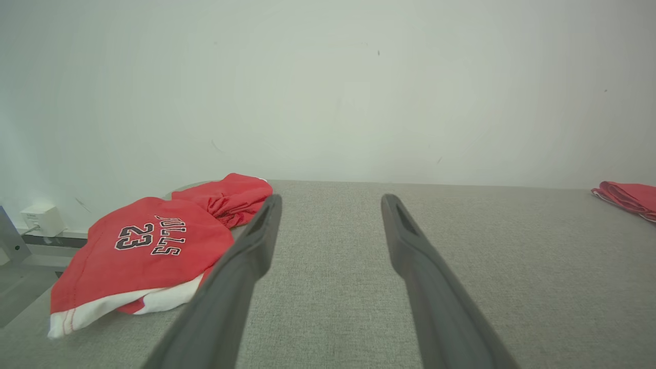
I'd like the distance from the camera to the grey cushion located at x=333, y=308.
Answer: 227 mm.
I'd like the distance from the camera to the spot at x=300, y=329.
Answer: 210 mm.
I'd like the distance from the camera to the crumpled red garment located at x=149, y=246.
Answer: 243 mm.
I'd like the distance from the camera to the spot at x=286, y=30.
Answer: 524 mm.
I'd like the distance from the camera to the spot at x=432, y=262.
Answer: 71 mm.
